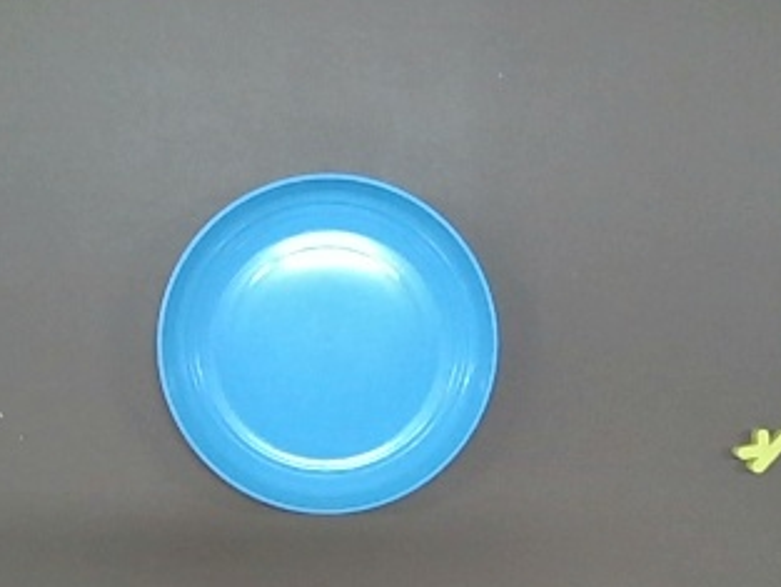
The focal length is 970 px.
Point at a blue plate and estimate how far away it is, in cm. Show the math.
Position in the image: (325, 328)
Edge pixels: (158, 344), (497, 344)
Size in pixels = 497 - 158 = 339 px
Actual size ≈ 19.8 cm
Distance = focal length × actual size / size in pixels = 970 × 19.8 / 339 = 56.7 cm
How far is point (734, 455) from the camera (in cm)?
60.9
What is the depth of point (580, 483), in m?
0.60
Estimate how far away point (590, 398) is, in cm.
60.0
